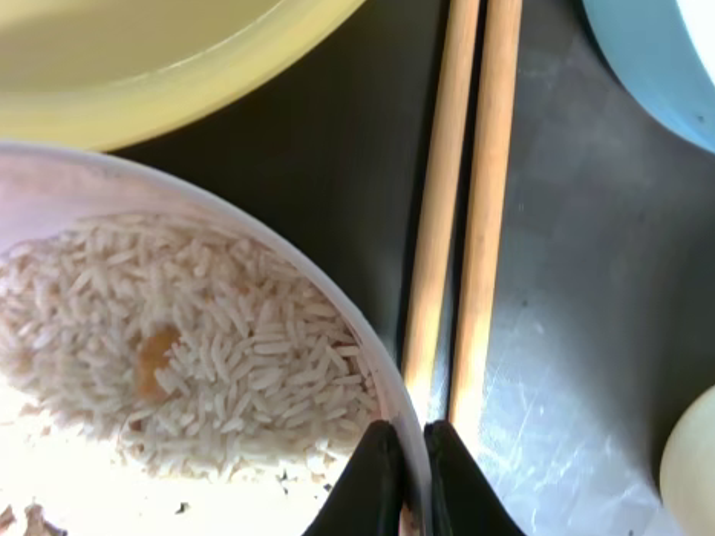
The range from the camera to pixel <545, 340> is 11.9 cm.
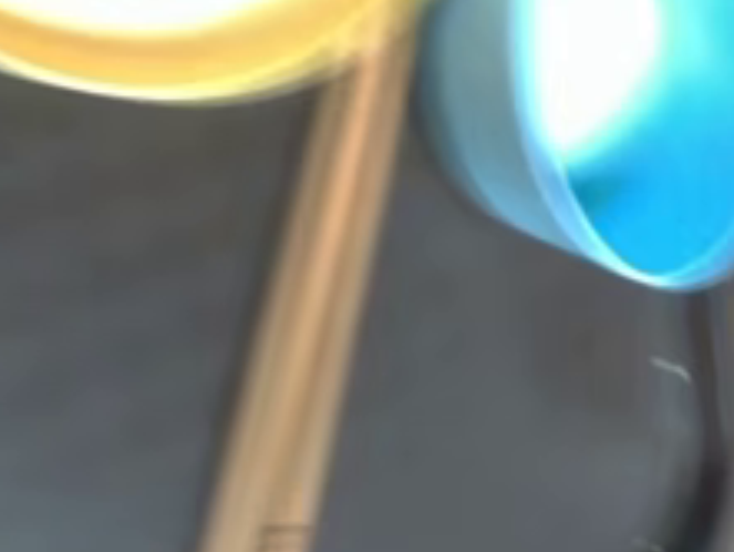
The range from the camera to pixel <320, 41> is 23.9 cm.
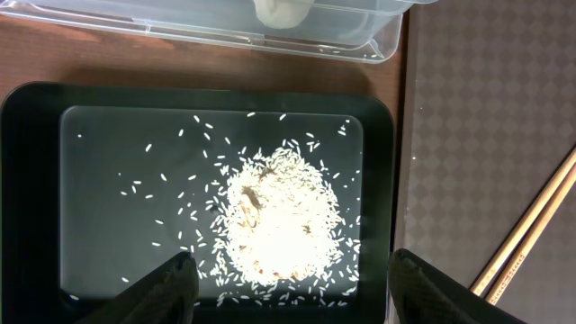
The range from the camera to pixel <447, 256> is 25.7 cm.
